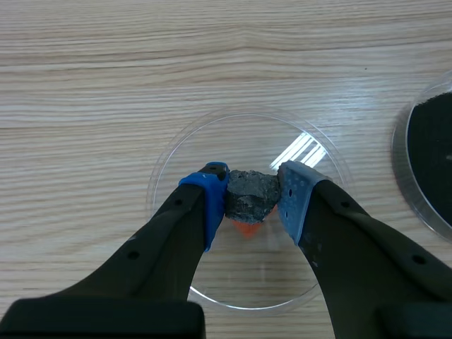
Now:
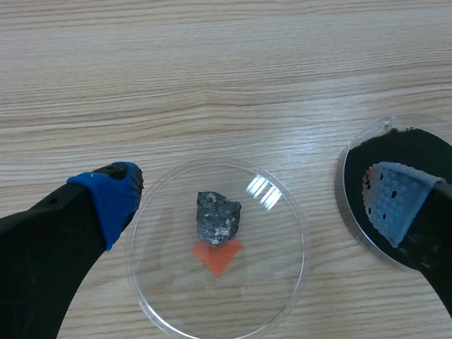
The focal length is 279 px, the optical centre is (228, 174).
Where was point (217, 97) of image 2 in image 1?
[257, 40]
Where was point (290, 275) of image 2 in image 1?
hidden
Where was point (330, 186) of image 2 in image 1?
[385, 147]
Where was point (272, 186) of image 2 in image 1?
[317, 143]
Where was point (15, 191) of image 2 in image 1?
[33, 132]
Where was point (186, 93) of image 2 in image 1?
[222, 34]
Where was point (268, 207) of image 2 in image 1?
[310, 167]
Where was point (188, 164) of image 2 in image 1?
[221, 113]
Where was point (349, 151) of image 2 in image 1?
[414, 108]
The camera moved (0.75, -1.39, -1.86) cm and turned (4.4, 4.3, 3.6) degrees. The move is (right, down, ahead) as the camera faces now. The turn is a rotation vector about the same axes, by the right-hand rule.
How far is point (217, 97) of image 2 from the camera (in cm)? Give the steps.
Same point in image 1: (257, 40)
Lens distortion: small
Without the rotation = (257, 40) rotated by (-4.4, -4.3, -3.6) degrees = (228, 65)
Disparity in y = 65 − 97 = -32 px
Pixels from centre = 65 − 174 = -109 px
Depth = (focal length × move down − pixels from centre × move ahead) / disparity = (279 × (-1.39) − (-109) × (-1.86)) / (-32) = (-387.81 − 202.74) / (-32) = -590.55 / (-32) = 18.5 cm
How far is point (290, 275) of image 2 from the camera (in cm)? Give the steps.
Same point in image 1: hidden, so can't triangulate
Depth ≈ 14.5 cm
